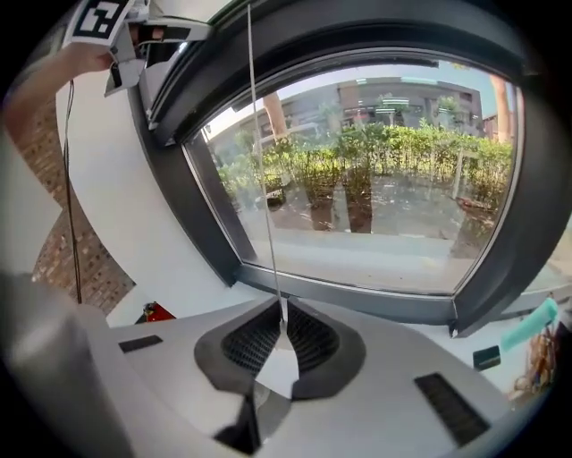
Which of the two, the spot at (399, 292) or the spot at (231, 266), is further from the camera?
The spot at (231, 266).
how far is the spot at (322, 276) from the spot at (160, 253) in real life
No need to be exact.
56 cm.
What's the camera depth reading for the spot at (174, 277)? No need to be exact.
39 cm.
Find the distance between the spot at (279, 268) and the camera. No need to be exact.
52 cm.
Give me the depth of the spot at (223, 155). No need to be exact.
38 cm.
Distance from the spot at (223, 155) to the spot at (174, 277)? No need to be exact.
46 cm.
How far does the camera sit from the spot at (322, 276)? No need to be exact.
45 cm.
